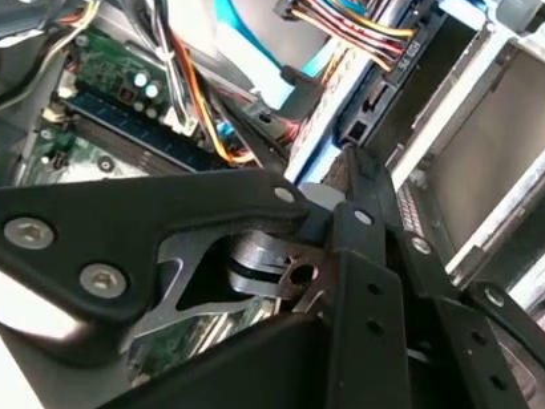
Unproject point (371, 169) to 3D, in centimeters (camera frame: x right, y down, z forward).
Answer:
(2.9, -1.0, 15.0)

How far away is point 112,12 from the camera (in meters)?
0.344

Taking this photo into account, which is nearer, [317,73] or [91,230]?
[91,230]

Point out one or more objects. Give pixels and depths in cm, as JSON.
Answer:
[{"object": "drive cage", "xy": [496, 101], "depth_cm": 31.4}]

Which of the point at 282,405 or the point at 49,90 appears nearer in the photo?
the point at 282,405

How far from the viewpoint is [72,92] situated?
34.5cm

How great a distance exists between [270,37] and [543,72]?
0.563 feet

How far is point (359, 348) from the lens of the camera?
0.076 metres

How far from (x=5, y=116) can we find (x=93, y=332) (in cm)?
36.6

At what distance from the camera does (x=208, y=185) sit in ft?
0.342

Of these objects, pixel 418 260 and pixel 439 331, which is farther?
pixel 418 260

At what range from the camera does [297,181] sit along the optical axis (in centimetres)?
23.2

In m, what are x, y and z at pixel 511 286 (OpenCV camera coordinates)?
(0.099, 0.034, 0.210)

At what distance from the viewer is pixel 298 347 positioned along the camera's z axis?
8.2 cm

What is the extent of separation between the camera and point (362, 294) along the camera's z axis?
3.50 inches

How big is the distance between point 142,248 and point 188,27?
300mm

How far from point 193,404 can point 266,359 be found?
0.047 feet

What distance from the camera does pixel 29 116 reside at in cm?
38.6
